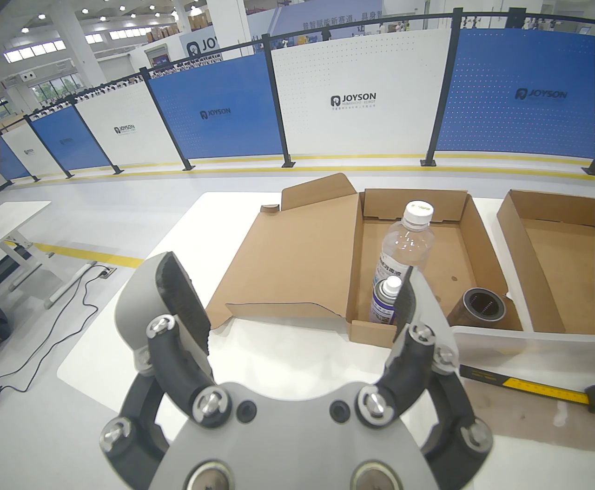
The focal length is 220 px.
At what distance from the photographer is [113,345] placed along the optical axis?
1.336 feet

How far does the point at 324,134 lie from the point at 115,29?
3030mm

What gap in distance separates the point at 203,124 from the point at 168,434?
296.8 cm

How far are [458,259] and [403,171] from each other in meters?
1.945

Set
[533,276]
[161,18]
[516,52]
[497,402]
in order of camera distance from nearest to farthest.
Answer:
[497,402], [533,276], [516,52], [161,18]

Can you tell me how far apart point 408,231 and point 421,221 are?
0.021 m

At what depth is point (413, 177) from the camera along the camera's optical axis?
196.4 cm

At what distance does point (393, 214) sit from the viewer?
496 millimetres

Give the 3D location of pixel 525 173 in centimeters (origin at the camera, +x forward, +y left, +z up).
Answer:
(175.4, -198.8, 69.4)

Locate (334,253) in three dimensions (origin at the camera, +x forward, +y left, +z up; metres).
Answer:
(0.394, -0.074, 0.002)

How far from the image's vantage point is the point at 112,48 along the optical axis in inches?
102.35

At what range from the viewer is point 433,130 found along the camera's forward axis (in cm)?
196.9

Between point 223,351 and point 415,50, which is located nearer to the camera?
point 223,351

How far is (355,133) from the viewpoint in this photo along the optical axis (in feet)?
7.160

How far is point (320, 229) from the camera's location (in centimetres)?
45.8

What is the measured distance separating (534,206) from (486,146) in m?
2.182

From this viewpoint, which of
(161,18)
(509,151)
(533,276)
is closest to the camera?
(533,276)

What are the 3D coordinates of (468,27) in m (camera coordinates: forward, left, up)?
(1.421, -1.280, 1.659)

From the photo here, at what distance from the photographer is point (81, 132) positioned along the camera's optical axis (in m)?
3.085

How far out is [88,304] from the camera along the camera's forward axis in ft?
4.920

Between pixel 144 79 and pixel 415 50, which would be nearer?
pixel 415 50

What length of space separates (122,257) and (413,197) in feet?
7.065

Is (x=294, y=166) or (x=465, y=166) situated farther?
(x=294, y=166)
